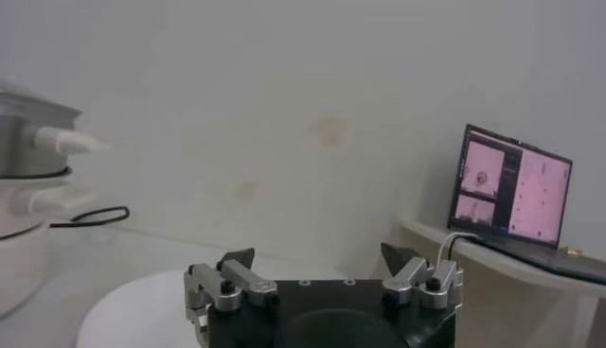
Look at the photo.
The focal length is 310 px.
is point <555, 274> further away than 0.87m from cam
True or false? false
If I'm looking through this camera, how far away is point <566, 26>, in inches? 34.1in
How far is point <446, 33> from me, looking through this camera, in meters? 0.794m
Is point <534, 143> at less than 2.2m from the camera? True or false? true
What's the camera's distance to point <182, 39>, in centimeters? 66.4cm
